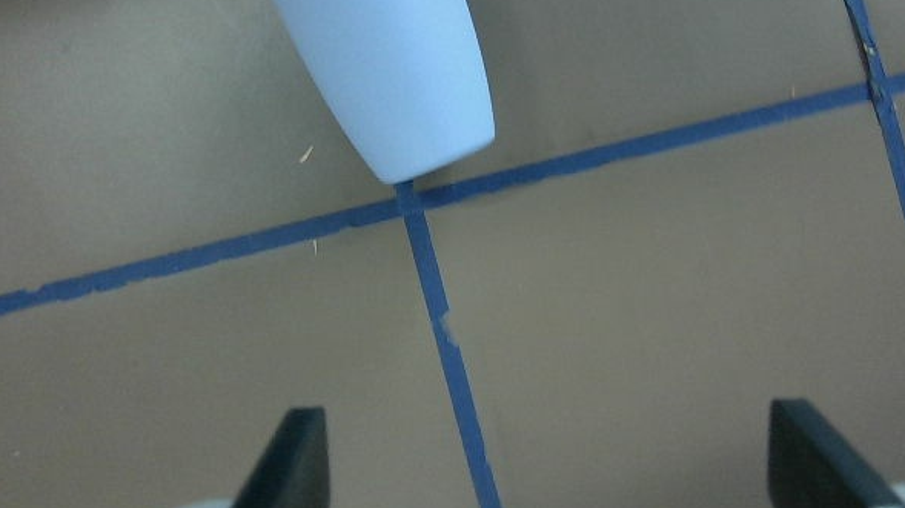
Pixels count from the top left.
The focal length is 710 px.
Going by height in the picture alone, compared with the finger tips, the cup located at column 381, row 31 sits higher.
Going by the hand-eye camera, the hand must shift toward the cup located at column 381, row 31 up.
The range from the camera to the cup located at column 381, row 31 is 27.3 centimetres.
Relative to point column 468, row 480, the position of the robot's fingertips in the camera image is higher.
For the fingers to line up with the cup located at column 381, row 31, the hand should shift 5.5 centimetres to the left.
